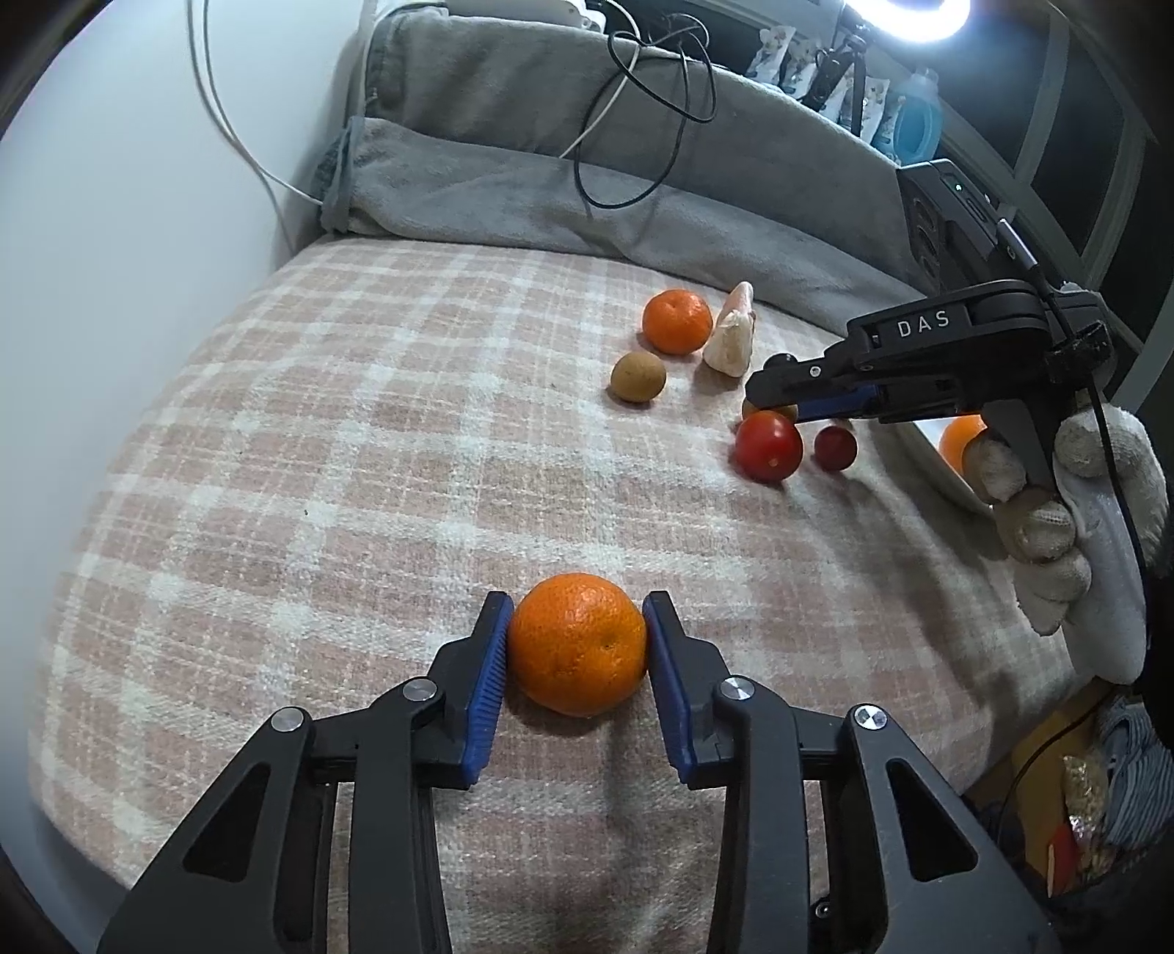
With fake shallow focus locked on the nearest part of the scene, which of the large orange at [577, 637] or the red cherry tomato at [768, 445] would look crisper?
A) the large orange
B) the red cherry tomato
A
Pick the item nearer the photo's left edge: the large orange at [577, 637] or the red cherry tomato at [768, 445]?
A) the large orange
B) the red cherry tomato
A
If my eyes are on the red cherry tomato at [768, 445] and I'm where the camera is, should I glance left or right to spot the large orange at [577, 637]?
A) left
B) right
A
